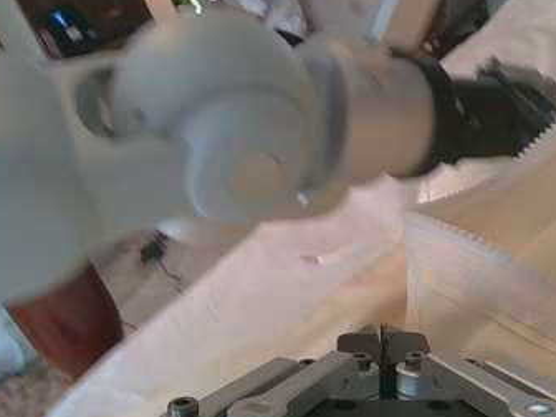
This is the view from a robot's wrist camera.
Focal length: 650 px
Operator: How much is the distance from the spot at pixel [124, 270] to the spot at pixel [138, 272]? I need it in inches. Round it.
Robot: 4 inches
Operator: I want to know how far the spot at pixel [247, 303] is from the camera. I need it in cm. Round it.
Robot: 54 centimetres
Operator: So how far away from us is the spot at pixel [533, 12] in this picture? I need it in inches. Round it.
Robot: 43 inches
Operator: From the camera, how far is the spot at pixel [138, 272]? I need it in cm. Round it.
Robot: 258 centimetres
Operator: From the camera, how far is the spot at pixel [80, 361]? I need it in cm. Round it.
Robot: 72 centimetres
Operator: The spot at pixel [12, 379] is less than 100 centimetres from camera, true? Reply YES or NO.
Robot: NO
